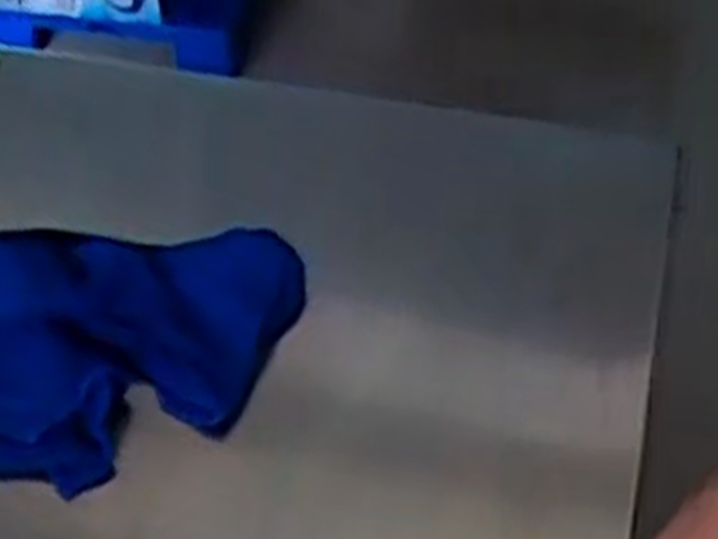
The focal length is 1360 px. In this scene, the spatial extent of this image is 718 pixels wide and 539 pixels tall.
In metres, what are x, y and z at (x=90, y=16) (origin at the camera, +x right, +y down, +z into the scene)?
(-0.450, -0.423, 2.264)

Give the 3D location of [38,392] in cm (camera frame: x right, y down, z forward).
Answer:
(-12.5, 4.8, 52.2)

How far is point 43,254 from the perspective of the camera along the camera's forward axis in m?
0.576

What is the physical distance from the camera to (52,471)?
20.35 inches

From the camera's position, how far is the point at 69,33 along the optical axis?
7.518 feet

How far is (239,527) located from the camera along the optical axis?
6.639 feet

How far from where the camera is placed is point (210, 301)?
1.831ft

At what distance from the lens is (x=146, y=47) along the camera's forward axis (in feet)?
7.125

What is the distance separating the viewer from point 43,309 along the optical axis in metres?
0.542

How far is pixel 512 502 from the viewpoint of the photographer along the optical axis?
200.9cm

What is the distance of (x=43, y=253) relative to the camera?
1.896 feet
